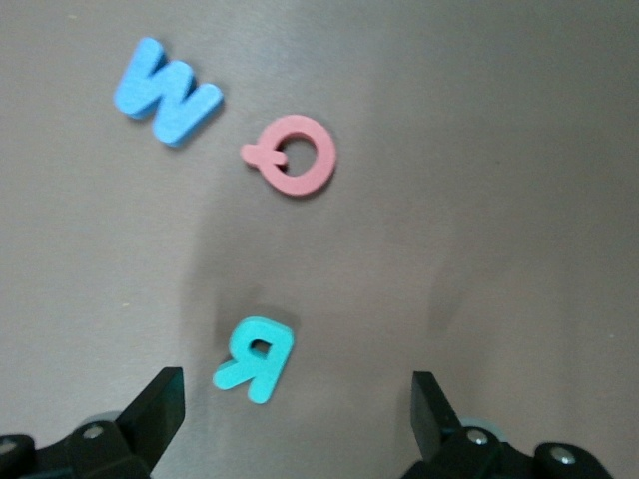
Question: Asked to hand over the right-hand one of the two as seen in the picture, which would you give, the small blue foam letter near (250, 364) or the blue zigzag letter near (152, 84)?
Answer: The small blue foam letter.

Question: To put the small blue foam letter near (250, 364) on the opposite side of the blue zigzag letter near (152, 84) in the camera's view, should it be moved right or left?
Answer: Left.

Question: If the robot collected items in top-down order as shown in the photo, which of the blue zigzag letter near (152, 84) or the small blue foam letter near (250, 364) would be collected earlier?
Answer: The blue zigzag letter.

